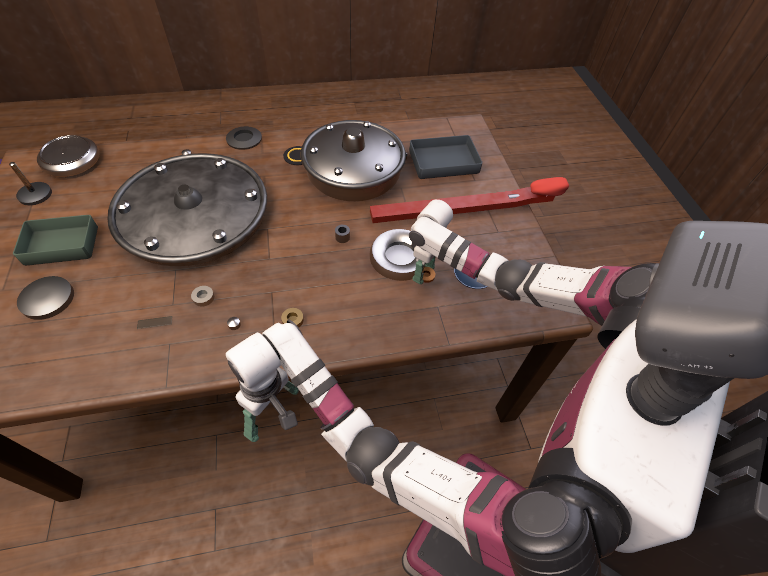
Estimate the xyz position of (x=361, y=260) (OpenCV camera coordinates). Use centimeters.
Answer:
(-6.6, -8.0, 137.0)

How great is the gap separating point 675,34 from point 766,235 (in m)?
2.919

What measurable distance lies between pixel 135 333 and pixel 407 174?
0.962 meters

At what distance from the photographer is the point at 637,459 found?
0.542m

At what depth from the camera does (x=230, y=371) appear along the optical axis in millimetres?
1146

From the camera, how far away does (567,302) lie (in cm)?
85.7

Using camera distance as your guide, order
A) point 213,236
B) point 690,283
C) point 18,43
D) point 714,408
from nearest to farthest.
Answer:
1. point 690,283
2. point 714,408
3. point 213,236
4. point 18,43

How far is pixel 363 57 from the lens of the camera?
3.115 metres

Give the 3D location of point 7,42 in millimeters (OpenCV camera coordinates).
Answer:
(-2127, -1387, 2652)

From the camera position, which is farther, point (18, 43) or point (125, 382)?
point (18, 43)

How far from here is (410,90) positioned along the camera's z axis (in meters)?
3.192

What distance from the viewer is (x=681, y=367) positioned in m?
0.413

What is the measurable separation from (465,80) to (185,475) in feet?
9.725

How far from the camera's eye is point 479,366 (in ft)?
6.521

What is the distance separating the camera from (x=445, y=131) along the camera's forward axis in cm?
175.3

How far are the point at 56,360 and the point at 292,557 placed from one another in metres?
0.955

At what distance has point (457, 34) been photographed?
3.111 meters

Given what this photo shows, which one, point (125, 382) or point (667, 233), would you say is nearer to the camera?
point (125, 382)

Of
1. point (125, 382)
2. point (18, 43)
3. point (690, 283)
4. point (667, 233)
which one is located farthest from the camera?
point (18, 43)

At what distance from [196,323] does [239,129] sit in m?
0.807

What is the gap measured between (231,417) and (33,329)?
79.5cm

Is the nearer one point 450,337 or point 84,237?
point 450,337

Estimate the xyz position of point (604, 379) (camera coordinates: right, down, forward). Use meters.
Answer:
(0.283, 0.118, 0.603)
